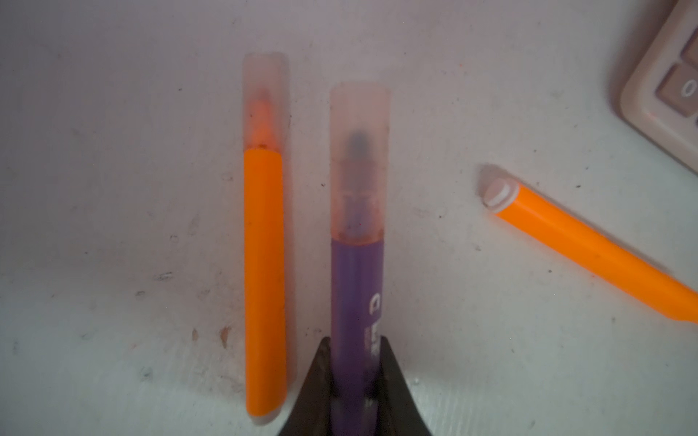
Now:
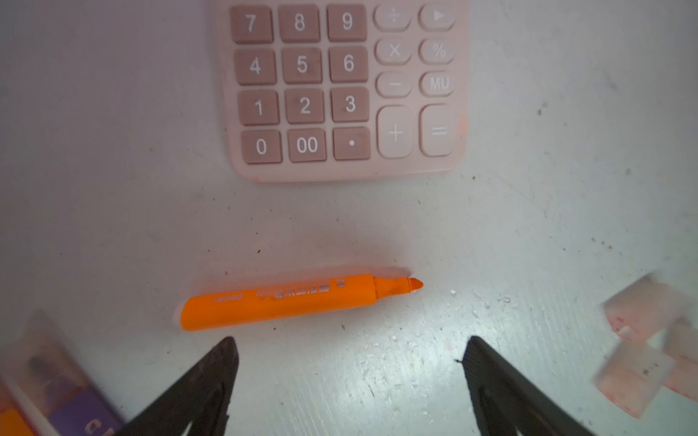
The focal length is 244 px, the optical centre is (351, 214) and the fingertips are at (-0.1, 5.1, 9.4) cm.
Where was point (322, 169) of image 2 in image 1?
out of view
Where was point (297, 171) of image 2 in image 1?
[687, 137]
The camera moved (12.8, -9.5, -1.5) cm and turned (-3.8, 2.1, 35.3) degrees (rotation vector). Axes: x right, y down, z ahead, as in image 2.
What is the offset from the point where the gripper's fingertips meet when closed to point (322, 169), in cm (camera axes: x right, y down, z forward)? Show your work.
Match in image 1: out of view, so can't triangulate
Depth ≈ 12.2 cm
Right of the camera ≈ -1.4 cm
Down from the camera ≈ -2.1 cm
Offset = (right, down, depth) - fingertips = (-1.4, -2.1, 12.2) - (-0.1, 5.1, 9.4) = (-1.3, -7.2, 2.8) cm
Between the fingers? no
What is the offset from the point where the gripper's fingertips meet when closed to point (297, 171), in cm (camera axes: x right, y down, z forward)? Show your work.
Match in image 1: (687, 137)
Lens distortion: small
Corrected for the turn = (687, 137) rotated by (3.8, -2.1, -35.3) degrees = (569, -57)
Parallax in x = 569 - 297 = 272 px
Pixels from centre = 569 - 351 = 218 px
Depth = (focal length × move right - pixels from centre × move ahead) / parallax = (244 × 12.8 - 218 × (-1.5)) / 272 = (3123.2 - (-327)) / 272 = 3450.2 / 272 = 12.7 cm
Right of the camera = (x - centre x) × depth / focal length = (297 - 351) × 12.7 / 244 = -2.8 cm
Down from the camera = (y - centre y) × depth / focal length = (171 - 214) × 12.7 / 244 = -2.2 cm
Offset = (right, down, depth) - fingertips = (-2.8, -2.2, 12.7) - (-0.1, 5.1, 9.4) = (-2.7, -7.3, 3.3) cm
Between the fingers? no
